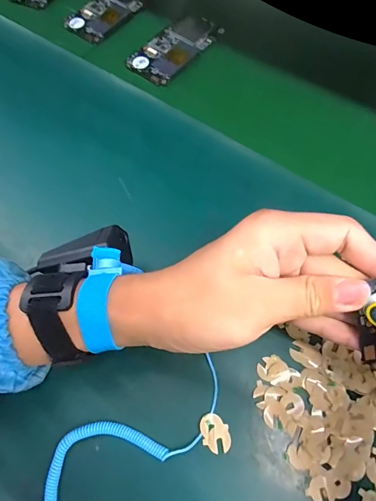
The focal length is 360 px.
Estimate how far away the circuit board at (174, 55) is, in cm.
44.6
